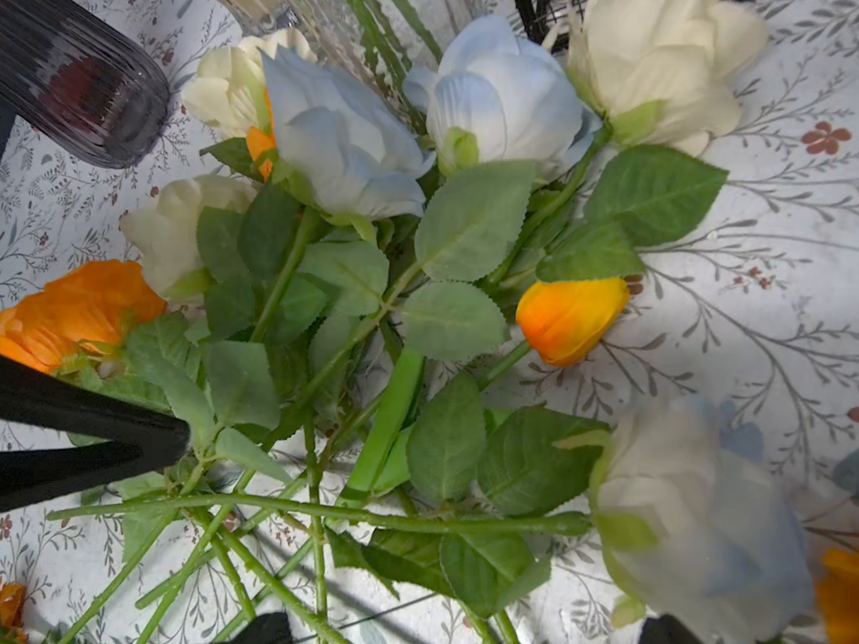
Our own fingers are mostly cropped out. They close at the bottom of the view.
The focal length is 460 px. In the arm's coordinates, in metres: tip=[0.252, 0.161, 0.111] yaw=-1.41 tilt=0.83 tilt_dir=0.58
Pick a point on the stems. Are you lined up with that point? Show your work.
Stems: pixel (372, 519)
Where the gripper would land if lowered vertically: (574, 579)
Gap right in the image ≈ -0.076 m
Gap up in the image ≈ 0.021 m
Image right, in the arm's axes = (cos(yaw), sin(yaw)) = (cos(-1.41), sin(-1.41)) = (0.160, -0.987)
Image up, in the arm's axes = (-sin(yaw), cos(yaw)) = (0.987, 0.160)
Move = gap right * image right + gap up * image up = -0.076 * (0.160, -0.987) + 0.021 * (0.987, 0.160) = (0.009, 0.078) m
New position = tip + move = (0.252, 0.161) + (0.009, 0.078) = (0.261, 0.239) m
Length of the move = sqrt(0.009^2 + 0.078^2) = 0.079 m
Lined up (within 0.02 m)? 0.079 >= 0.02, so no
